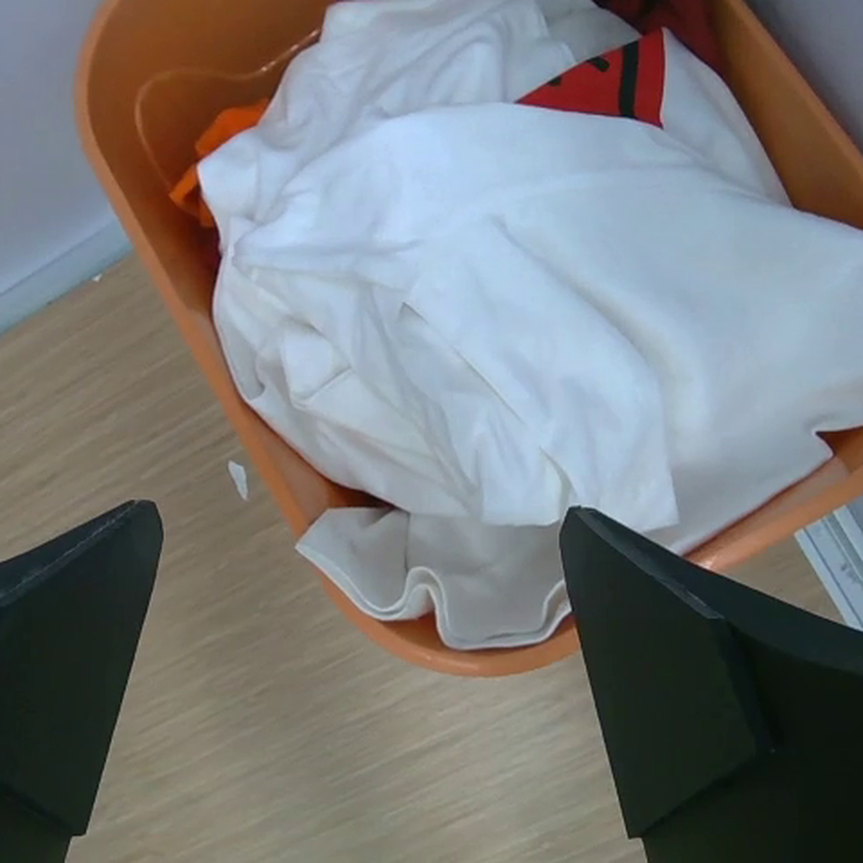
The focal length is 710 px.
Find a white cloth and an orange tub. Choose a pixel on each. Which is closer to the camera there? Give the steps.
White cloth: pixel (511, 315), depth ≈ 27.6 cm
Orange tub: pixel (168, 63), depth ≈ 37.7 cm
Compare the depths: 27.6 < 37.7
Answer: white cloth
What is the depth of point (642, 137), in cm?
29.2
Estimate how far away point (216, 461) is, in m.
0.501
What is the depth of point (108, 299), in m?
0.530
